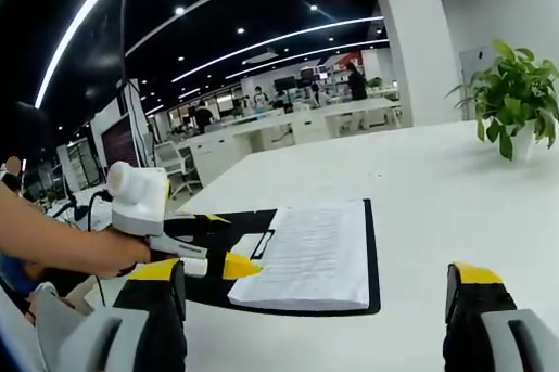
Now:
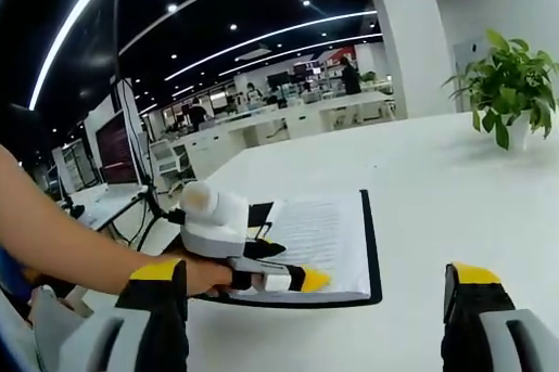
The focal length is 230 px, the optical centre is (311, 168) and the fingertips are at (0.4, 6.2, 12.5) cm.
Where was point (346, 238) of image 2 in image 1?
[347, 247]
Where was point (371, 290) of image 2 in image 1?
[370, 300]
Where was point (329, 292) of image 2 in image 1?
[328, 300]
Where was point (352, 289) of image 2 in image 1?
[351, 298]
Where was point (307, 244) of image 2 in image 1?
[309, 252]
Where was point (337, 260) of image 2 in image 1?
[337, 269]
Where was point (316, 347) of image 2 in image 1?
[314, 354]
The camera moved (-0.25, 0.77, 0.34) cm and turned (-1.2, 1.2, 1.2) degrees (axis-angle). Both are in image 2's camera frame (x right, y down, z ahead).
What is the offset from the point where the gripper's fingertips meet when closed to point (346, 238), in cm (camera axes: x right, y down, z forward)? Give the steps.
Same point in image 1: (347, 247)
Lens distortion: small
Corrected for the turn = (347, 247) rotated by (1.2, -1.2, -1.2) degrees = (343, 241)
Disparity in x = 343 − 346 = -3 px, too small to triangulate
Depth ≈ 37.1 cm
Right of the camera ≈ 6.0 cm
Down from the camera ≈ 11.7 cm
From the fingertips = (right, down, depth) − fingertips = (6.0, 11.7, 37.1) − (0.4, 6.2, 12.5) = (5.6, 5.5, 24.6) cm
If I closed now, would that point be between the fingertips? no
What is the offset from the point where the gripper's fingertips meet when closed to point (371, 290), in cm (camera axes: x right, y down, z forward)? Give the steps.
Same point in image 1: (370, 300)
Lens distortion: too large to triangulate
Depth ≈ 27.0 cm
Right of the camera ≈ 8.1 cm
Down from the camera ≈ 16.3 cm
From the fingertips = (right, down, depth) − fingertips = (8.1, 16.3, 27.0) − (0.4, 6.2, 12.5) = (7.7, 10.1, 14.5) cm
If I closed now, would that point be between the fingertips? no
